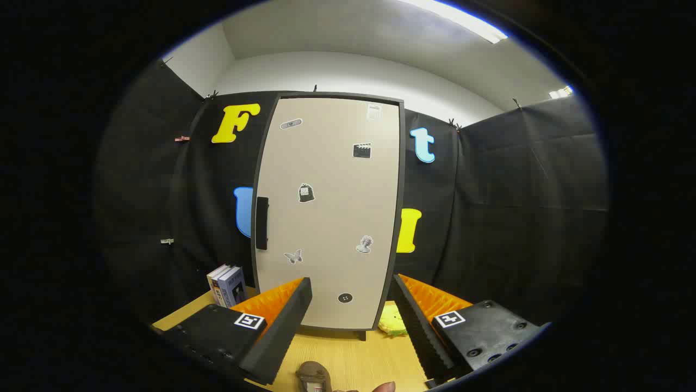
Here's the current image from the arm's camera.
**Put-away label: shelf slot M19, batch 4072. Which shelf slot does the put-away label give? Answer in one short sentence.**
The label gives shelf slot M19.

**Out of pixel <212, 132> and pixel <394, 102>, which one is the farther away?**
pixel <212, 132>

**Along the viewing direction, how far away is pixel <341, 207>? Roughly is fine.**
418mm

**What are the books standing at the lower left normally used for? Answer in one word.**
Reading

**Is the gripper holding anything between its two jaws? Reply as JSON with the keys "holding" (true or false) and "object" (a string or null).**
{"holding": false, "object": null}

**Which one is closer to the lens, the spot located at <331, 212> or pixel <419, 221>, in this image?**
the spot located at <331, 212>

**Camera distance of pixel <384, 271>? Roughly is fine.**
423mm

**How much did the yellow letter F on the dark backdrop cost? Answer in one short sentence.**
The photo can't show what the yellow letter F cost.

